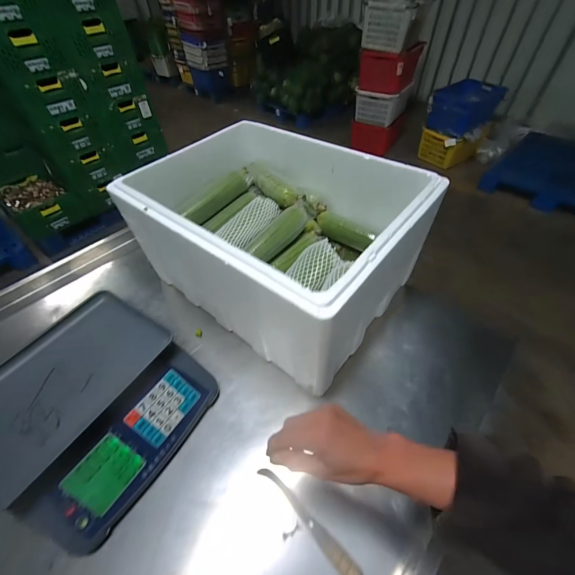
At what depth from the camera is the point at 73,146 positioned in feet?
6.608

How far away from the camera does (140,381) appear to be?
0.517 metres

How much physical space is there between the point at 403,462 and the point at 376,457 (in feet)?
0.097

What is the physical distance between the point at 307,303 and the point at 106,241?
0.898 m

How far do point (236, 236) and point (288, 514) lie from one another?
546 millimetres

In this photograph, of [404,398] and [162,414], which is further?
[404,398]

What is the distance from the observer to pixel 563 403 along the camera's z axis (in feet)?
4.636

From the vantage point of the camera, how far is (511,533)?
0.245 metres

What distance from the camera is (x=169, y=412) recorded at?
537 mm

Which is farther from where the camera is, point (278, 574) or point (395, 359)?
point (395, 359)

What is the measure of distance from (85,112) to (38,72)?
287mm

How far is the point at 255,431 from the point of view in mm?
571

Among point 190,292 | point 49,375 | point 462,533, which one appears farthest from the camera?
point 190,292

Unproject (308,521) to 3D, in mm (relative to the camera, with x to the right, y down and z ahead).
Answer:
(34, 373, 453)

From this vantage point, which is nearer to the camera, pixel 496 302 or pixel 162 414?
pixel 162 414

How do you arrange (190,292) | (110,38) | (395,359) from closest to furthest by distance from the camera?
(395,359), (190,292), (110,38)

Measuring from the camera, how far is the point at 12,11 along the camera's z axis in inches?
61.55

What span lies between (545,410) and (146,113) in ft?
10.976

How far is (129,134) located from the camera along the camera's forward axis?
2.261m

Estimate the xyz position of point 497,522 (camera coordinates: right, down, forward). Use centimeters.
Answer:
(18.6, 20.8, 25.2)

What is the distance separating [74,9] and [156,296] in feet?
7.177

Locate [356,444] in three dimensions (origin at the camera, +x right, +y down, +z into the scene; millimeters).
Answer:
(75, 173, 312)

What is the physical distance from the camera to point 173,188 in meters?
0.748
